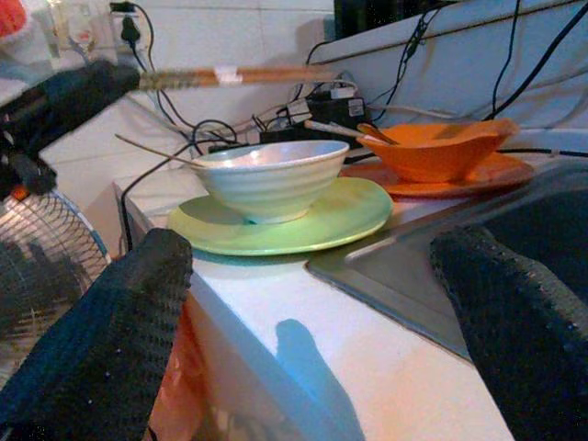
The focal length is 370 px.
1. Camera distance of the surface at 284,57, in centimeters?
I'd say 91.2 centimeters.
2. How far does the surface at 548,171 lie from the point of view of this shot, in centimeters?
Around 43.8 centimeters.
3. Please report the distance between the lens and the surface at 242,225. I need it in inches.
Looks like 14.1 inches.
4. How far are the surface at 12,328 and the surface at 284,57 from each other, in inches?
Somewhere around 30.3 inches.
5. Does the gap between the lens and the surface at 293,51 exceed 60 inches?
no
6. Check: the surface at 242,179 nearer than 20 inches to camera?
yes
